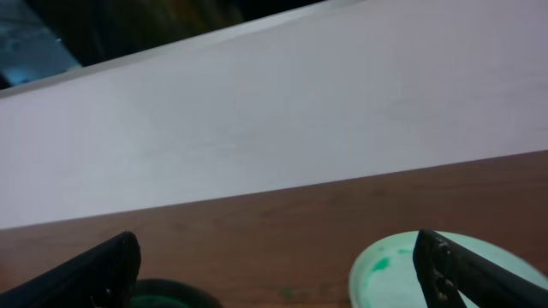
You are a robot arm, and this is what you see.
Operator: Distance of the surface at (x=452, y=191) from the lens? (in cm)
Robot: 50.0 centimeters
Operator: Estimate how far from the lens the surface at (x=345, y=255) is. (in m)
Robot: 0.406 meters
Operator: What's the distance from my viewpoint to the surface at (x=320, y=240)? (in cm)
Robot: 45.1 centimeters
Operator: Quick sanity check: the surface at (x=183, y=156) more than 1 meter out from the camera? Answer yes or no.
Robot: no
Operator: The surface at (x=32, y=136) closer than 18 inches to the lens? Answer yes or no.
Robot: no
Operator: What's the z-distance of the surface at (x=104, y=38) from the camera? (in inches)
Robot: 24.8 inches
